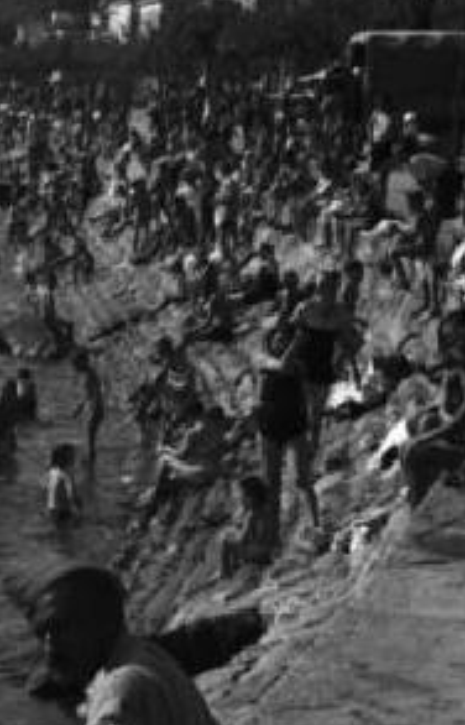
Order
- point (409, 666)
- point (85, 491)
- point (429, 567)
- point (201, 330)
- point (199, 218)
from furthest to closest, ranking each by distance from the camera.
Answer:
point (199, 218)
point (201, 330)
point (85, 491)
point (429, 567)
point (409, 666)

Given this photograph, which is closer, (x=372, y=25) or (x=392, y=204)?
(x=392, y=204)

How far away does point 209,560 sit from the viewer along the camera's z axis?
15642mm

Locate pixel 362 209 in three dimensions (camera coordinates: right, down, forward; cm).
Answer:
(171, -202, 2550)

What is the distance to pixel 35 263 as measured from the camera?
130ft

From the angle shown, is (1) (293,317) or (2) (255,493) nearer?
(2) (255,493)

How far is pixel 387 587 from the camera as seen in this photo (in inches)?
381

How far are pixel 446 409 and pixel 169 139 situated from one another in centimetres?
3805

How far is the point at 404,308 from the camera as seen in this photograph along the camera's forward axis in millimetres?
20279

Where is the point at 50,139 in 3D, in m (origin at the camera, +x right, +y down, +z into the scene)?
(-6.45, -7.87, 68.16)

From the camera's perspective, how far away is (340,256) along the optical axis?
25.0m

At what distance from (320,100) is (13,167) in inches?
1123

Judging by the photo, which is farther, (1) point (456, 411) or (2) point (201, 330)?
(2) point (201, 330)

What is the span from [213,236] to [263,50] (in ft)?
149

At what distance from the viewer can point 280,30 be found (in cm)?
7591

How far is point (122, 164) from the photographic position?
4922 cm

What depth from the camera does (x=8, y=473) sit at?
2194 cm

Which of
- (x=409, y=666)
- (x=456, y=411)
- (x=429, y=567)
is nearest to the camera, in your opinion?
(x=409, y=666)

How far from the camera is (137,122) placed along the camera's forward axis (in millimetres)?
70089

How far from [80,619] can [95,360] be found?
84.9 feet

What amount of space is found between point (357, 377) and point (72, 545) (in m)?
3.20

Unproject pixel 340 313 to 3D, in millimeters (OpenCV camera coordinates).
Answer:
(899, -411, 16111)

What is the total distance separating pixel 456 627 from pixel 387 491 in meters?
5.02
